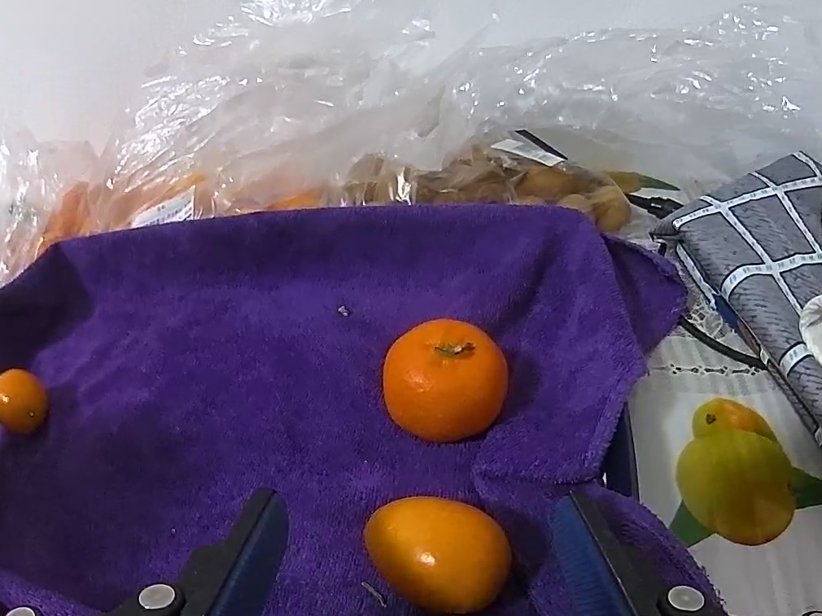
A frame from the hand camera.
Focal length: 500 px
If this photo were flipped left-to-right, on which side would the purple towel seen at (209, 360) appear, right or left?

right

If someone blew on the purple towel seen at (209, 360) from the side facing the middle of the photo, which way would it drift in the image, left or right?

left

